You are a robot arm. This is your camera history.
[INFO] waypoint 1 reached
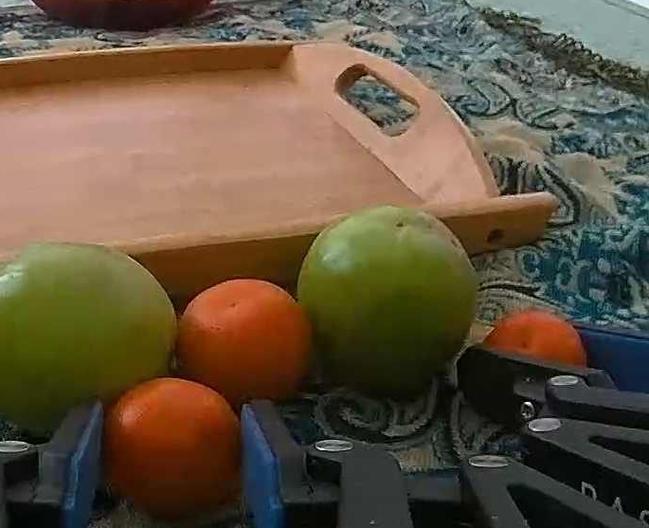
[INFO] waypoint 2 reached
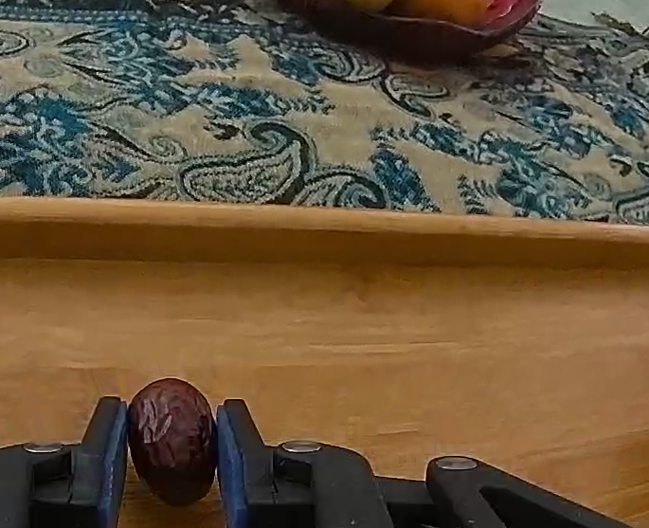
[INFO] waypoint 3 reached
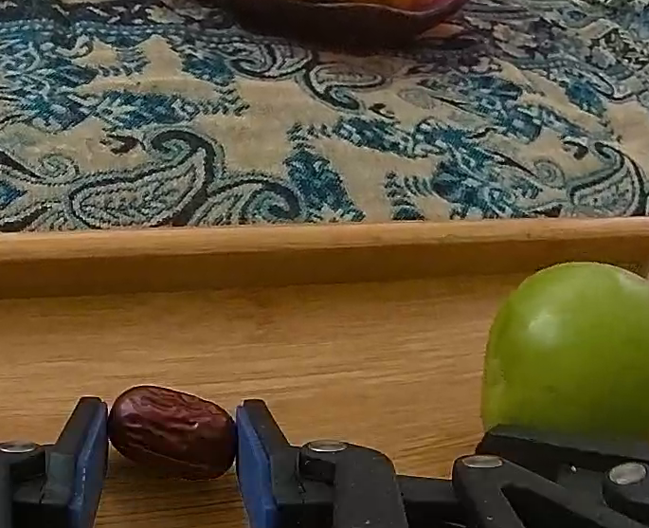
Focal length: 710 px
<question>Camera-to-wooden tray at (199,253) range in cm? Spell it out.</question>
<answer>Twenty centimetres</answer>
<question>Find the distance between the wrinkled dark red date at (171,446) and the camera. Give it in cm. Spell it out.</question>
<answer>Fourteen centimetres</answer>
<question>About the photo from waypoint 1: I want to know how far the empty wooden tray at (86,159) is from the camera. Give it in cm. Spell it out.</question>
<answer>Thirty-two centimetres</answer>
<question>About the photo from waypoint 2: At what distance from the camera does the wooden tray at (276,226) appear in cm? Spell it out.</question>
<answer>Twenty-two centimetres</answer>
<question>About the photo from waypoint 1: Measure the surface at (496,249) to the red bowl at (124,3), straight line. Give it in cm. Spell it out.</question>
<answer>Forty-three centimetres</answer>
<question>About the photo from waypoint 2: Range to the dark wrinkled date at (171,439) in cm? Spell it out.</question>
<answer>Fourteen centimetres</answer>
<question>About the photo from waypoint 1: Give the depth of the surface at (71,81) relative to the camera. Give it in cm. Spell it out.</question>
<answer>Forty-one centimetres</answer>
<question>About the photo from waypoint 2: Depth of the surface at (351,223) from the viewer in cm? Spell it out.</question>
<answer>Twenty-three centimetres</answer>
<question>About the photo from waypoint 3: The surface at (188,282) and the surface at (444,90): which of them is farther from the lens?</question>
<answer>The surface at (444,90)</answer>
